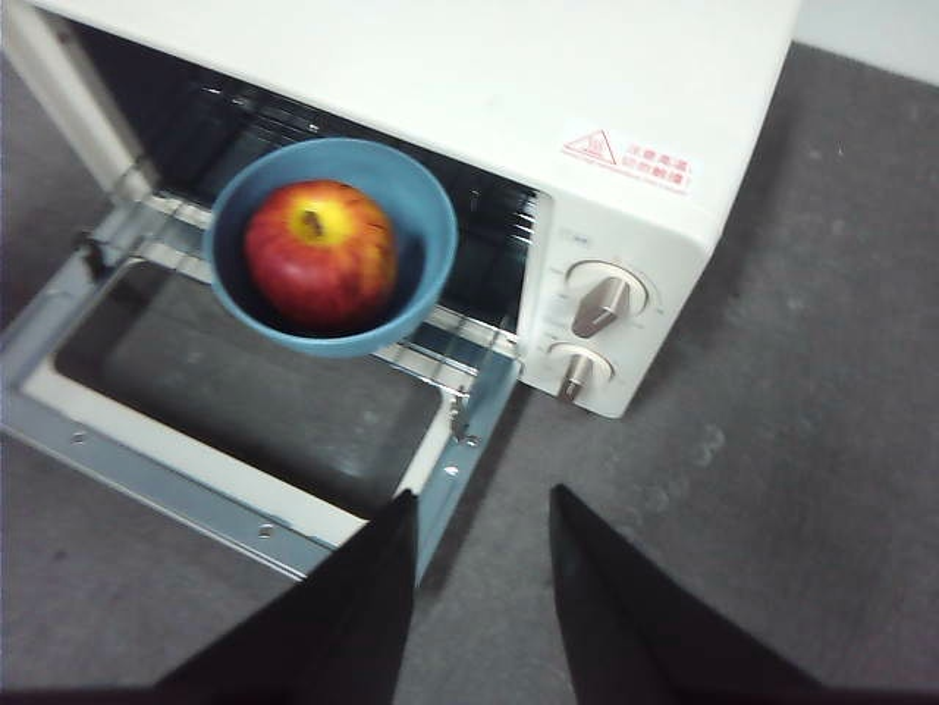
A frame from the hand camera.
> Sweeping left in the camera image, does the gripper travel away from or toward the apple?
toward
> As the wrist camera sees it, which direction, right or left, takes the gripper away from contact with the apple?
right
